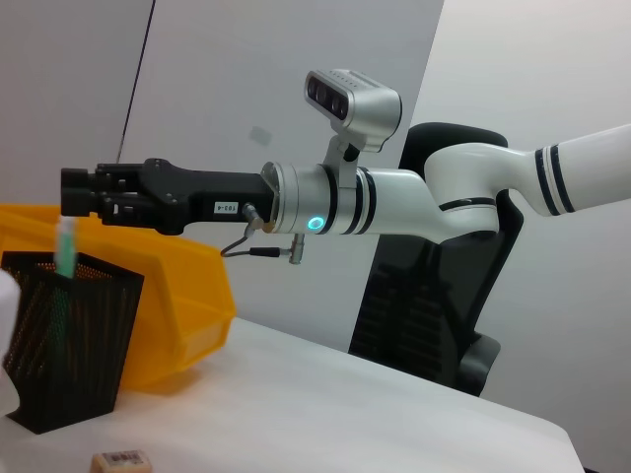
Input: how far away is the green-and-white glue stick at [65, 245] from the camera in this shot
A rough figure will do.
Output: Approx. 0.44 metres
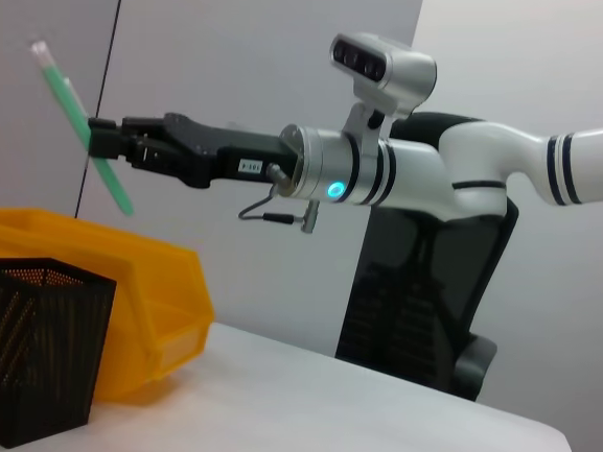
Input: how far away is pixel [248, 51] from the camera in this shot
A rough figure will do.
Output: Approx. 0.86 metres
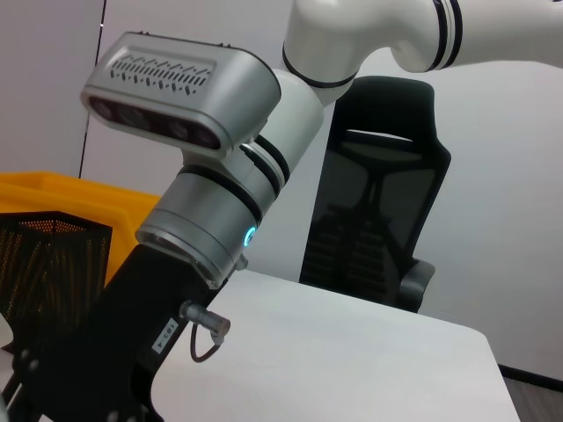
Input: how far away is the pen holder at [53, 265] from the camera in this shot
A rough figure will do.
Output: Approx. 0.43 metres
